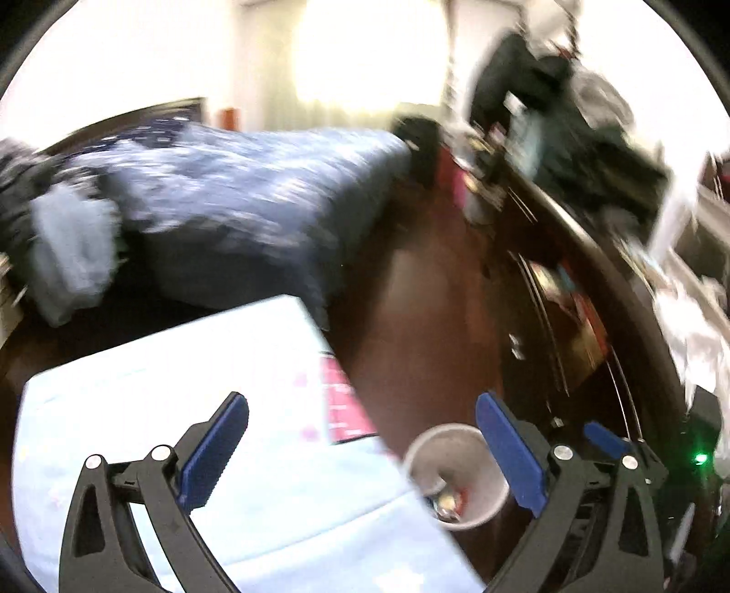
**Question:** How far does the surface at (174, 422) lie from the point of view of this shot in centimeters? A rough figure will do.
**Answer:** 24

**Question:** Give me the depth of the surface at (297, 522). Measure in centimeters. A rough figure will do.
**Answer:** 19

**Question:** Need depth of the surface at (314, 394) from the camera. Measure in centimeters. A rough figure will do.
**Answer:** 30

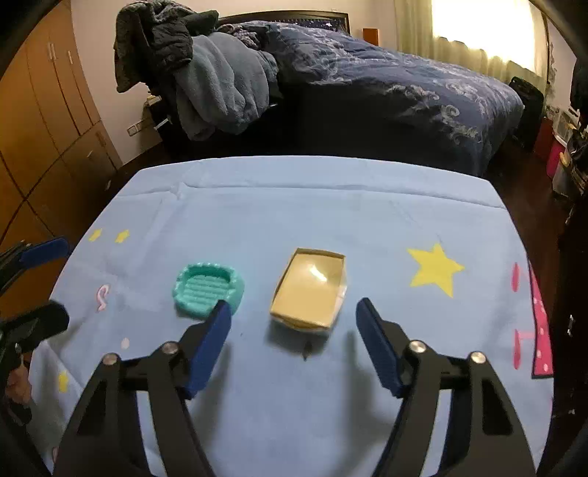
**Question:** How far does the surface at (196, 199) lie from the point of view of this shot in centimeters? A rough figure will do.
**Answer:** 24

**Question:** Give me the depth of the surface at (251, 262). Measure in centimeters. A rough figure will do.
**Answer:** 17

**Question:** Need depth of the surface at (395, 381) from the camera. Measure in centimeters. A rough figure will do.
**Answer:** 6

